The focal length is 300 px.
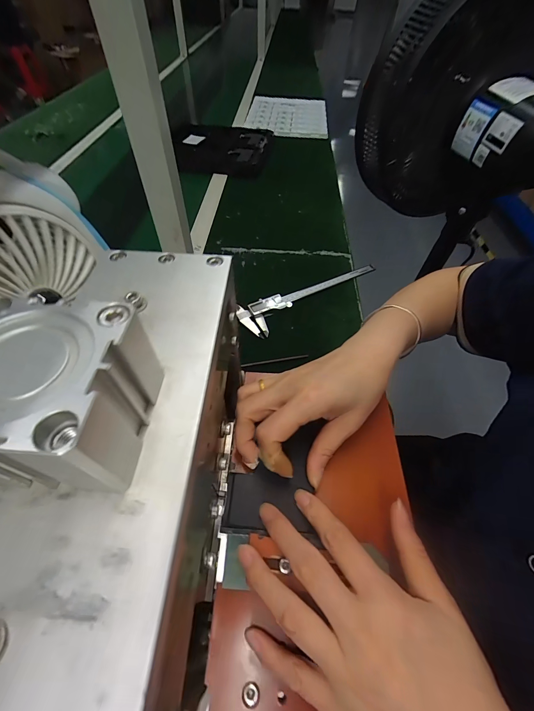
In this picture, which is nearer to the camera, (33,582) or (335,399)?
(33,582)

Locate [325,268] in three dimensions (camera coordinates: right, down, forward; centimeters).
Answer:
(11.6, -17.3, 59.3)

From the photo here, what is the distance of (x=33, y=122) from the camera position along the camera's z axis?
95.1 centimetres

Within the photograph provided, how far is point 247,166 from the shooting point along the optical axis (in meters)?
0.794

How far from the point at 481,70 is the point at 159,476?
0.649 m

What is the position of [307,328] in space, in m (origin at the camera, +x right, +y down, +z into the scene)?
(0.066, -0.044, 0.481)

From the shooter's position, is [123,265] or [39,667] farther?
[123,265]

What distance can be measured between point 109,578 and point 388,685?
15.1 cm

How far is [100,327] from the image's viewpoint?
0.312 ft

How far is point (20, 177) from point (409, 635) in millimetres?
446

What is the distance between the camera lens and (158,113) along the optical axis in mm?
360

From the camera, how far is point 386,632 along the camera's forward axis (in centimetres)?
15.3

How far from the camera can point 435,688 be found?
14.3 cm

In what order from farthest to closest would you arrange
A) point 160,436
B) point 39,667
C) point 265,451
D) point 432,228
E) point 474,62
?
point 432,228, point 474,62, point 265,451, point 160,436, point 39,667

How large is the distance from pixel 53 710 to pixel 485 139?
635mm

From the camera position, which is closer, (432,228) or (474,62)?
(474,62)

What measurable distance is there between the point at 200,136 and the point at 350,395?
95.8 cm

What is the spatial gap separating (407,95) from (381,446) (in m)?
0.548

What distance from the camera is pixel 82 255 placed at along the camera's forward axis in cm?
33.4

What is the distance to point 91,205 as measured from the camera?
0.627m

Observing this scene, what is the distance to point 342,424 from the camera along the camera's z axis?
22.6cm

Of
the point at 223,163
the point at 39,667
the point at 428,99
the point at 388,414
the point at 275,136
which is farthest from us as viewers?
the point at 275,136

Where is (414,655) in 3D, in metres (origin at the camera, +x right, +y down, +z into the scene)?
(0.074, 0.149, 0.148)
